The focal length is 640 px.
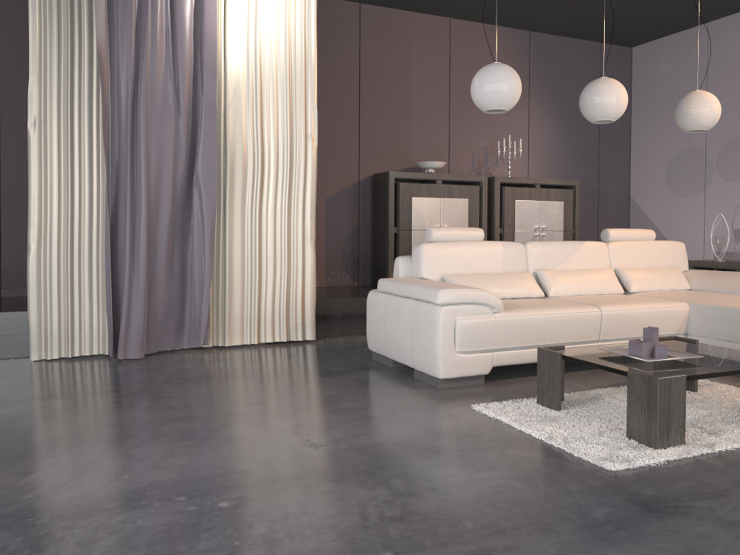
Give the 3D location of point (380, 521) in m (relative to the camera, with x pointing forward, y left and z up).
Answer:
(1.83, -0.03, -0.79)

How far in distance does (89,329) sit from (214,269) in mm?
887

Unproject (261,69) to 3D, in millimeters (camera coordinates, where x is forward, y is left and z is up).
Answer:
(4564, 776, 1256)

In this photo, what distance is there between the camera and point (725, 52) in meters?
6.43

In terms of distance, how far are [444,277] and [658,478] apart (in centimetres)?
201

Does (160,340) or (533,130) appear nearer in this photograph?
(160,340)

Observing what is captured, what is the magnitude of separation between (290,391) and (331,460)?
103cm

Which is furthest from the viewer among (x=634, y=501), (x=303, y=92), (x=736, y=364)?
(x=303, y=92)

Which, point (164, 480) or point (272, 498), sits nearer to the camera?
point (272, 498)

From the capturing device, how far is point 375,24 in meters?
6.17

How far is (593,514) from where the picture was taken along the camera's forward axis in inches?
74.1

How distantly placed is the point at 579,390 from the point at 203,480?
2055 mm

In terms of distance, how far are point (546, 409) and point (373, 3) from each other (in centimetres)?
447

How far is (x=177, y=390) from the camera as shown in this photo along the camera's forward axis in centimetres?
330

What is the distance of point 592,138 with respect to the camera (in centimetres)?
732

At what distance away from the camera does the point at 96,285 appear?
4.16 m

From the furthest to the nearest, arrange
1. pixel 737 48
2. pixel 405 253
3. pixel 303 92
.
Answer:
pixel 737 48 > pixel 405 253 > pixel 303 92

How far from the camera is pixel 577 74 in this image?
23.6 feet

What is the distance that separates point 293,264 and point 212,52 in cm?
157

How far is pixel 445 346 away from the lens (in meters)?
3.32

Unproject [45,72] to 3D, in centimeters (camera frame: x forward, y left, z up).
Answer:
(400, 203, 108)

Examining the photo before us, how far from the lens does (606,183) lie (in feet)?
24.3

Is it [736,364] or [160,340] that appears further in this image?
[160,340]
